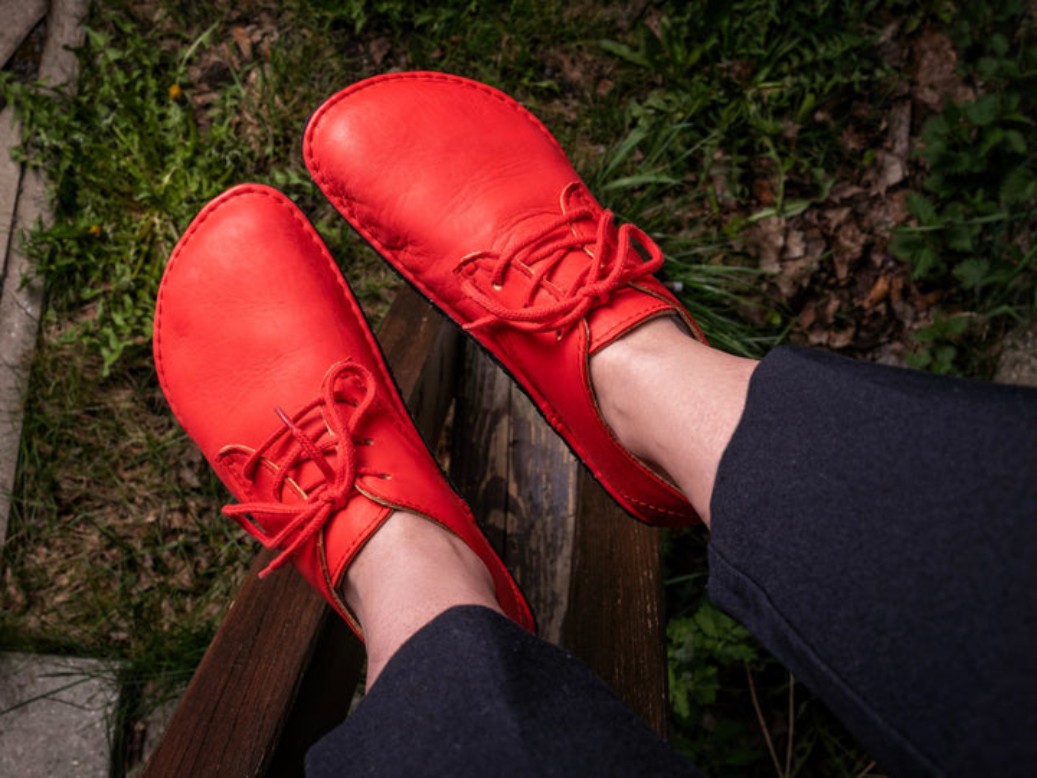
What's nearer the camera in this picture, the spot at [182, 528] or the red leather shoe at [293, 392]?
The red leather shoe at [293, 392] sits closer.
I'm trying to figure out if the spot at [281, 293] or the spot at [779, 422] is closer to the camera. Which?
Closer: the spot at [779, 422]
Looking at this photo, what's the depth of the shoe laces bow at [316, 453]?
Roughly 0.378 m from the viewpoint.
